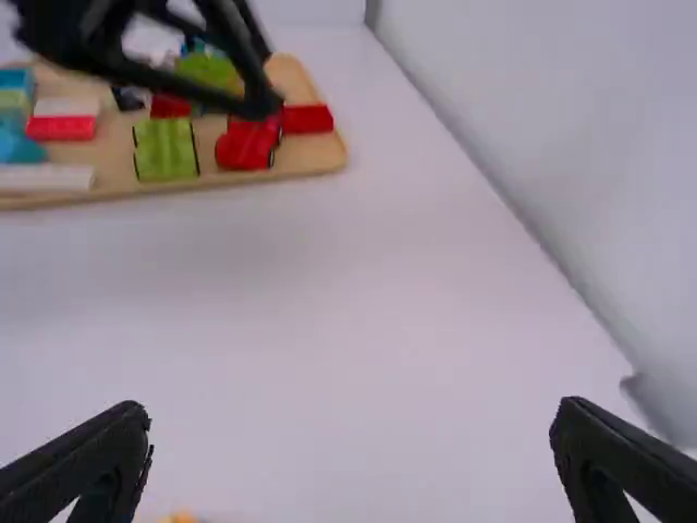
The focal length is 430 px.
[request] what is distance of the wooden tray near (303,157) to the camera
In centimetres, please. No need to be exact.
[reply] 51 cm
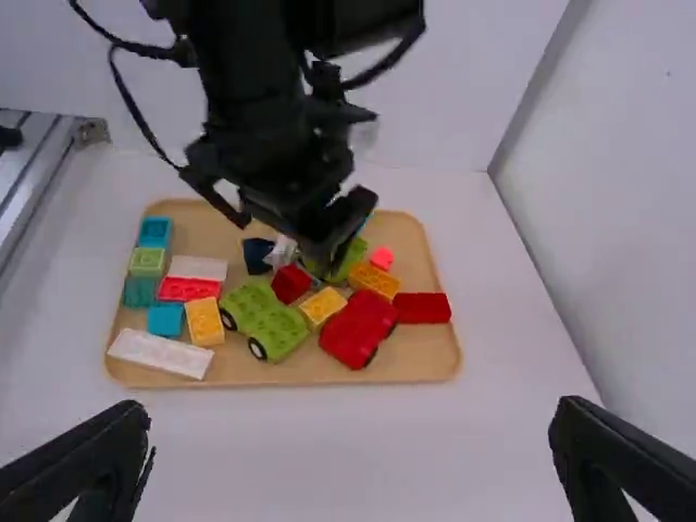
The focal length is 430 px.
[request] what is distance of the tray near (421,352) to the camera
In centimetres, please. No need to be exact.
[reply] 49 cm
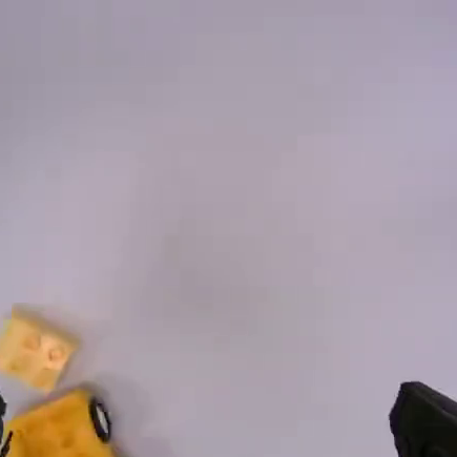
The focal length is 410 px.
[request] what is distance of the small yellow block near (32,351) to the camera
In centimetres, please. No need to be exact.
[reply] 23 cm
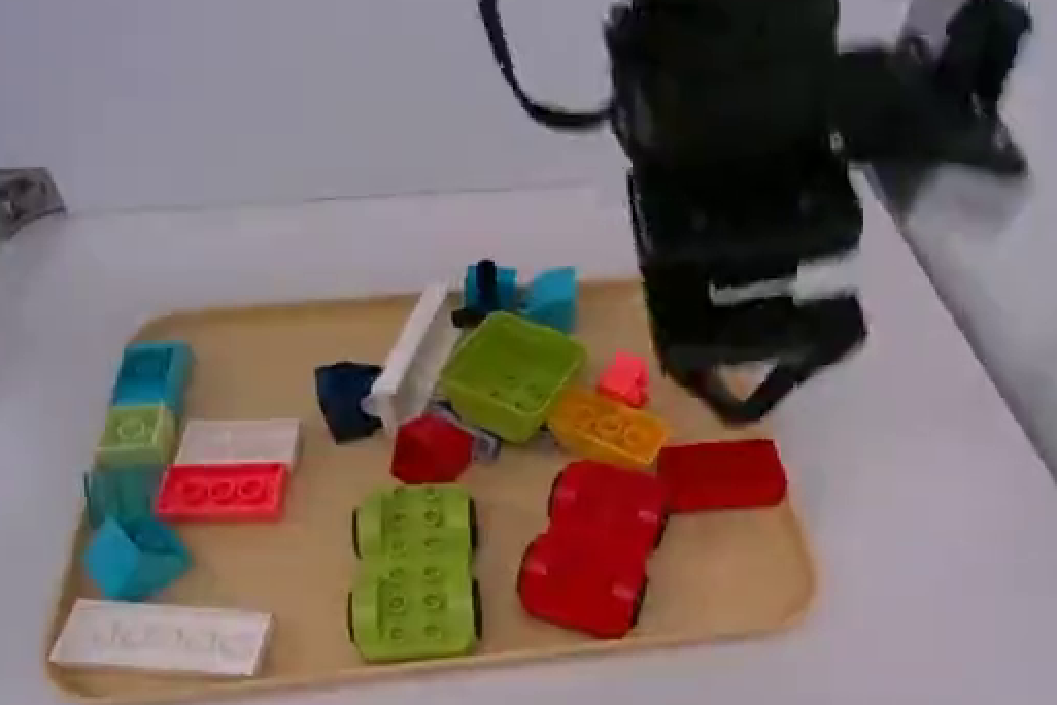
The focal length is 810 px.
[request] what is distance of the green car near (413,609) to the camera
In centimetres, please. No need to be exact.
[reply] 39 cm
